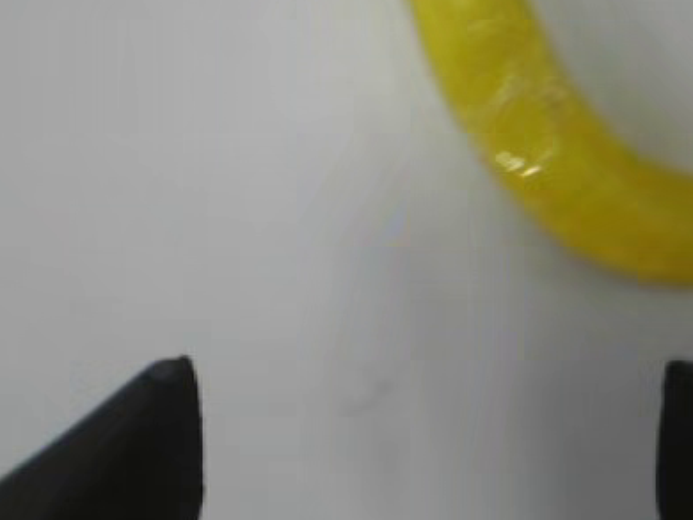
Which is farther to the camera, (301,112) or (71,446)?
(301,112)

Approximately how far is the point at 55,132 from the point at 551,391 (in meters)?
0.175

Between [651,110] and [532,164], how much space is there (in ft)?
0.162

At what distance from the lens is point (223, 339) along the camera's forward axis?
0.933 feet

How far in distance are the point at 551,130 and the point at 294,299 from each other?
97mm

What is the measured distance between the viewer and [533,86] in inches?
9.64

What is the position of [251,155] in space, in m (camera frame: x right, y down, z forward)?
(-0.029, -0.032, 0.270)

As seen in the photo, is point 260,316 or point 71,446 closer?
point 71,446

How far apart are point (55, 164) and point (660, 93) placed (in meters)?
0.187

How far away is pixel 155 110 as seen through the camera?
0.877 ft

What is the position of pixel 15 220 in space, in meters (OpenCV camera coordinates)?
(-0.100, -0.012, 0.276)

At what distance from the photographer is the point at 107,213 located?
275 mm

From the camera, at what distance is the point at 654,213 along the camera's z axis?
0.828 feet

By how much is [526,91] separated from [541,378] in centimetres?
9.7

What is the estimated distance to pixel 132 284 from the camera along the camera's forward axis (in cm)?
28.0

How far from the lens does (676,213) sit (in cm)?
25.4

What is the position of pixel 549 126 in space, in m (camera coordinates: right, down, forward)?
(0.059, -0.038, 0.247)

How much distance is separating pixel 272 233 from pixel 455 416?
0.278ft

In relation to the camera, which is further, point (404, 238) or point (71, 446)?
point (404, 238)

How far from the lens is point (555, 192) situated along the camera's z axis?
0.815 feet

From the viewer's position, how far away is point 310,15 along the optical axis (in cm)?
26.0
